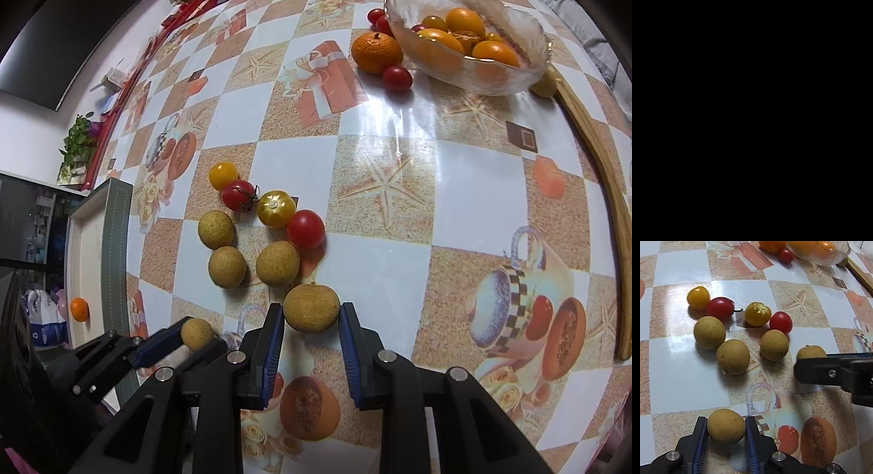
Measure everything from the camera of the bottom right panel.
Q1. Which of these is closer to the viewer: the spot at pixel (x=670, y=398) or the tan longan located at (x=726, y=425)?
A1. The closer one is the tan longan located at (x=726, y=425).

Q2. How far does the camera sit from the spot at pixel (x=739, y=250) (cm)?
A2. Around 21.3 centimetres.

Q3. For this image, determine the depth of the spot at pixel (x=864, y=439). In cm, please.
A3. The spot at pixel (x=864, y=439) sits about 15.9 centimetres away.

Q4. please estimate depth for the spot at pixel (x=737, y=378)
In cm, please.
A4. Around 14.7 centimetres.

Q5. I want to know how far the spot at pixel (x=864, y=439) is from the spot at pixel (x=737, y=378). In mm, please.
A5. They're about 156 millimetres apart.

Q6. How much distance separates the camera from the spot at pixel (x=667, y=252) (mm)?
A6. Roughly 187 millimetres from the viewpoint.

